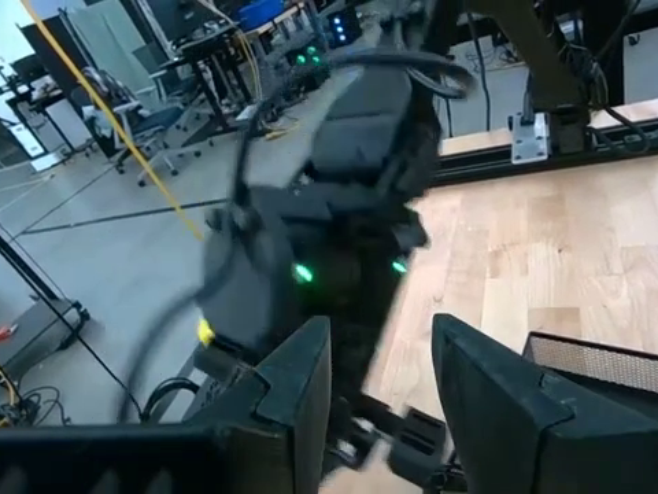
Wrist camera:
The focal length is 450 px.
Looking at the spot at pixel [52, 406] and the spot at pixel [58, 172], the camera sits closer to the spot at pixel [52, 406].
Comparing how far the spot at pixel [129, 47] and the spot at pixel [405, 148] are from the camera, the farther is the spot at pixel [129, 47].
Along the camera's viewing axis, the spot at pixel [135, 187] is four hundred forty centimetres out.
